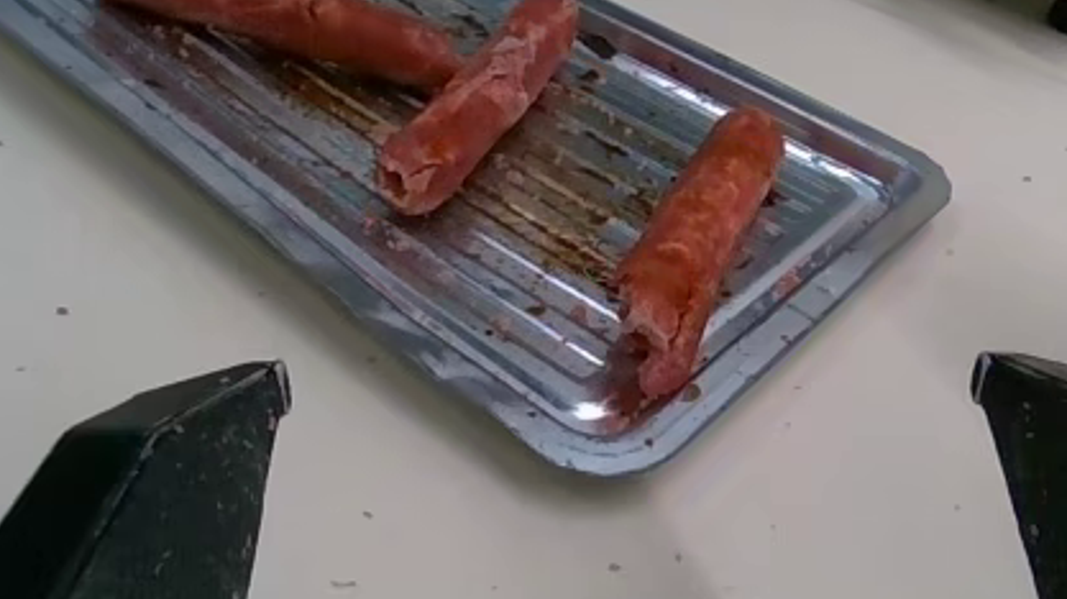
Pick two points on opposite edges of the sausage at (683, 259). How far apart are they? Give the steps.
Actual size: about 1.8 cm
Edge pixels: (638, 240), (725, 277)
Apparent size = sqrt((725 - 638)^2 + (277 - 240)^2) = 95 px
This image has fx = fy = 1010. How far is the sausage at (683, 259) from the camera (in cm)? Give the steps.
Distance from the camera = focal length * actual size / apparent size = 1010 * 1.8 / 95 = 19.1 cm
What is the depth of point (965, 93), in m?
0.316
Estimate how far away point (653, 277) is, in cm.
17.6
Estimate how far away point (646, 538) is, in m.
0.160
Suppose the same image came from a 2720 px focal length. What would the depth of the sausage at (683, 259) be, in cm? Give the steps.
Distance from the camera = focal length * actual size / apparent size = 2720 * 1.8 / 95 = 51.5 cm
